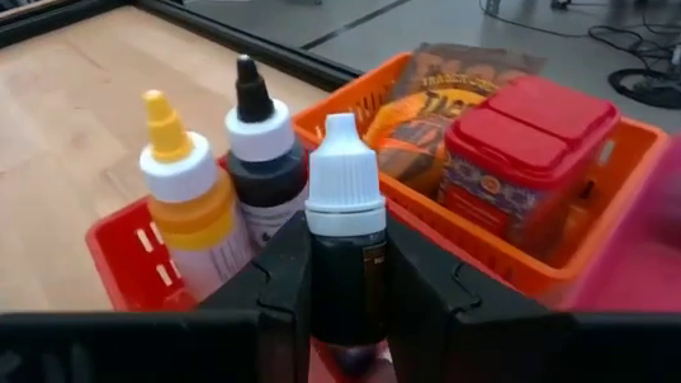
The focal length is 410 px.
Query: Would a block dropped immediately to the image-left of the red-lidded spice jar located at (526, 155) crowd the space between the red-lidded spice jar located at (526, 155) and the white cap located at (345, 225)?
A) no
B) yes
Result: B) yes
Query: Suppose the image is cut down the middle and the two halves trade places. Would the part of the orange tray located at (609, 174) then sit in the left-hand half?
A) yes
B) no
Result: A) yes
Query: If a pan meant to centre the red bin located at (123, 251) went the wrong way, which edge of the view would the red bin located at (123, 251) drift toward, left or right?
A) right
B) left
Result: B) left
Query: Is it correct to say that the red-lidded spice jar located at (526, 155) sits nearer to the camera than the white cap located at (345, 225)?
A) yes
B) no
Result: B) no
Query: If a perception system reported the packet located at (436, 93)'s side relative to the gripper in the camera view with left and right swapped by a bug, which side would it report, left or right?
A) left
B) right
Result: A) left
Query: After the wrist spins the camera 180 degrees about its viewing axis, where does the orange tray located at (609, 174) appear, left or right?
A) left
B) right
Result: A) left
